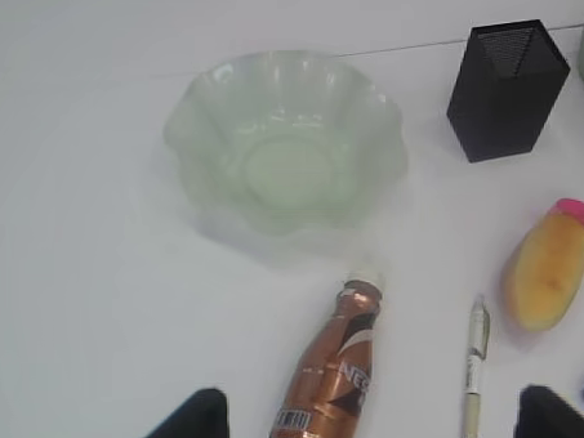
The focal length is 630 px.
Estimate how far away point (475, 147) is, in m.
0.634
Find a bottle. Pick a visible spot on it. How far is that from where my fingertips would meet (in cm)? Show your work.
Where the fingertips would meet: pixel (372, 433), depth ≈ 12.0 cm
Bottle: pixel (315, 425), depth ≈ 43.7 cm
Forward = object depth − fingertip depth = 43.7 − 12.0 = 31.7 cm
Right of the fingertips ≈ -3.4 cm
Down from the fingertips ≈ 7.8 cm
Distance = √(forward² + right² + down²) = √(31.7² + (-3.4)² + 7.8²) = 32.8 cm
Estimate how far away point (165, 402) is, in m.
0.492
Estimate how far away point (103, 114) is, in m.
0.631
